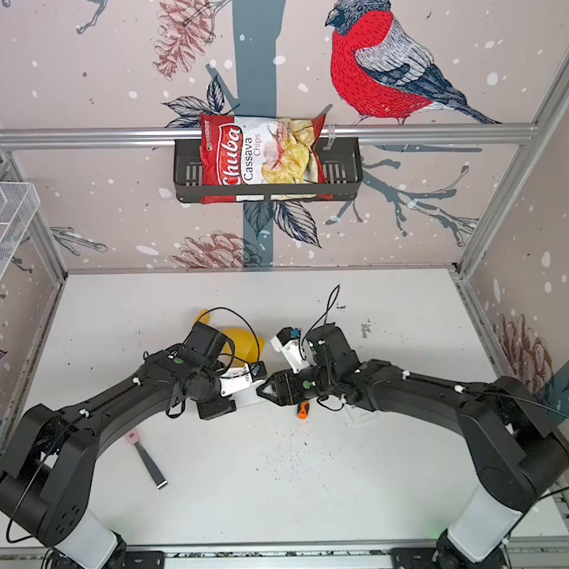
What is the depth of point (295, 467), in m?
0.871
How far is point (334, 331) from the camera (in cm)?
73.6
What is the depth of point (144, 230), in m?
1.173
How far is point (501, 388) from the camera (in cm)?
51.0
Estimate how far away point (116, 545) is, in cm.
64.7
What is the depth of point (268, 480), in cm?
85.4
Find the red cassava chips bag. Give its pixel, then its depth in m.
(241, 156), 0.884 m
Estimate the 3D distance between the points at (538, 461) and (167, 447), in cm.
65.9
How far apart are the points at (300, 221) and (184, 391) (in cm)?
68.7
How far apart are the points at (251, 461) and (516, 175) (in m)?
0.909
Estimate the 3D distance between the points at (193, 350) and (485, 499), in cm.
46.2
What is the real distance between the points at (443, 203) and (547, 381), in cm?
49.2
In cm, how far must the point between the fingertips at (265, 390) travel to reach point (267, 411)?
7.9
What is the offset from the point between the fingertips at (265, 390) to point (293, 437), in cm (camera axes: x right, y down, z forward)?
6.1, 10.6, 1.6
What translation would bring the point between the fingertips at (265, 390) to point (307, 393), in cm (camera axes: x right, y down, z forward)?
7.5, -1.3, -9.8
